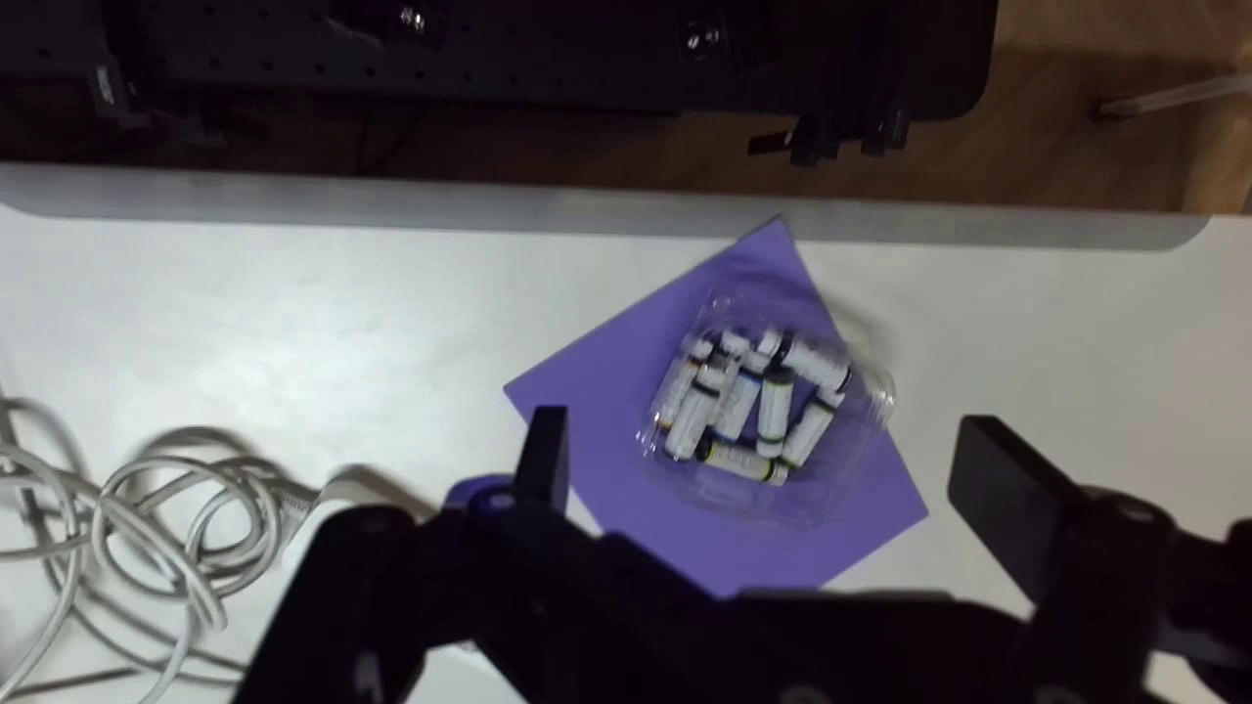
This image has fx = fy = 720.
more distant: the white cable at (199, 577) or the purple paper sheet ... The purple paper sheet
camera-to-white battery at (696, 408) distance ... 54.7 centimetres
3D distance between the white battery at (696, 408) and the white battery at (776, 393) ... 6.5 centimetres
